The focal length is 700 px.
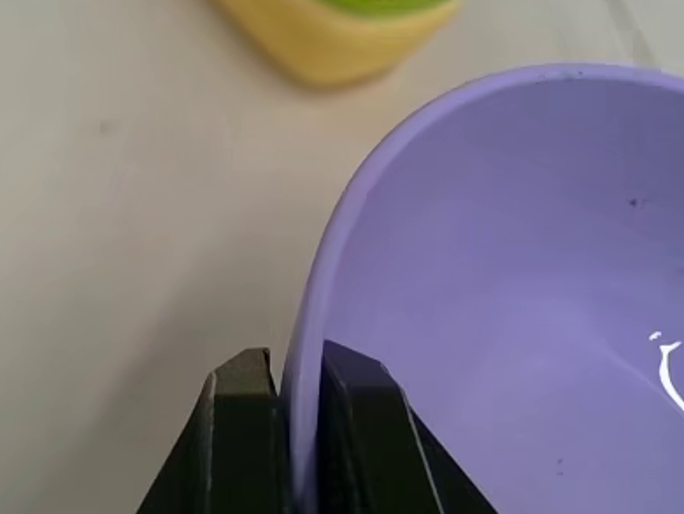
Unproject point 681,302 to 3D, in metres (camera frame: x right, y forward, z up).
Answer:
(0.071, 0.155, -0.010)

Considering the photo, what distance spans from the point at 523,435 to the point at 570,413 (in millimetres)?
13

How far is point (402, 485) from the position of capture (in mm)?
65

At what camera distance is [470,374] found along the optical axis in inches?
5.43

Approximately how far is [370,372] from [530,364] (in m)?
0.077

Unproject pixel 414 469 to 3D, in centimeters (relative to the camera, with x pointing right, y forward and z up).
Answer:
(0.7, 6.7, -2.0)

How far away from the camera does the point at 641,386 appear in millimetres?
153

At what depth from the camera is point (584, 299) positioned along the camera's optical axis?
15.1 cm

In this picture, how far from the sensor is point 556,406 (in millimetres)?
145

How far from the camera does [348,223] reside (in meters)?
0.086

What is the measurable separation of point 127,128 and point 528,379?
131 millimetres

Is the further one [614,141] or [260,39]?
[260,39]

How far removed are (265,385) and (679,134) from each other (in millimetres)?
99

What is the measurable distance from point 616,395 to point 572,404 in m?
0.011

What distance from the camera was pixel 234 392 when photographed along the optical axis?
2.82 inches

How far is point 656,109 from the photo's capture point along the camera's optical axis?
0.131 m

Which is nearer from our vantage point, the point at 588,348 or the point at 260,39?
the point at 588,348

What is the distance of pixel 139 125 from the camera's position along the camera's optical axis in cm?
20.2

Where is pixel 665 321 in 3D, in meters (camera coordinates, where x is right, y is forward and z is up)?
(0.069, 0.155, -0.014)

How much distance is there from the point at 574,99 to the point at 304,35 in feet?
0.327
